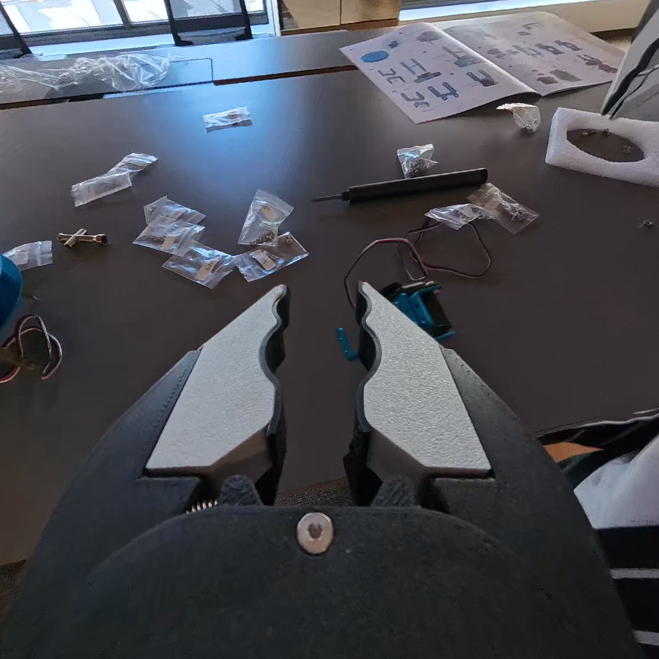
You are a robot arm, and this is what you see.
(1) Please identify which of point (636, 214) and point (276, 447) is nearest the camera.
Solution: point (276, 447)
(2) Straight-line distance, point (519, 261) to point (276, 447), in inches? No need to be exact. Say it as you would aloud.
Solution: twelve inches
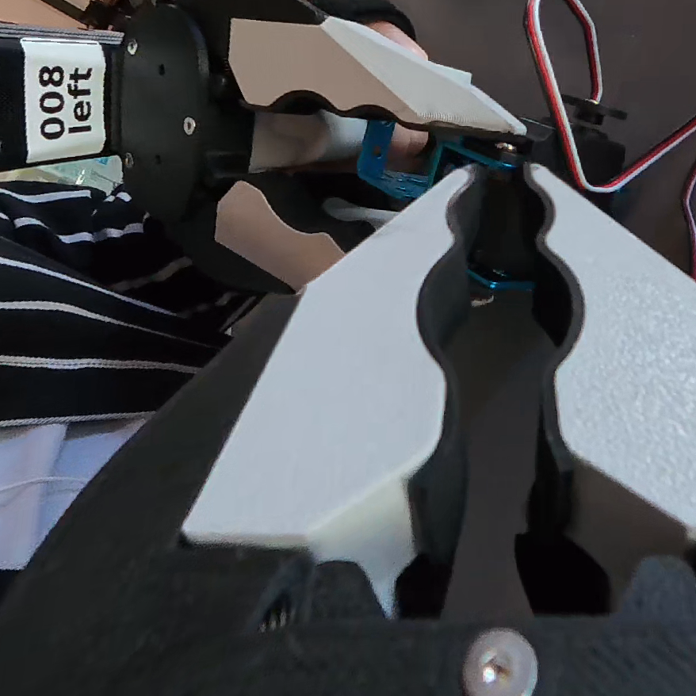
(3) Please identify which of point (289, 219) and point (205, 246) is nearest the camera.
Solution: point (289, 219)
(4) Straight-line distance, point (205, 246) to point (302, 440), in inches? No need to be exact. Say it as you would aloud.
Solution: six inches
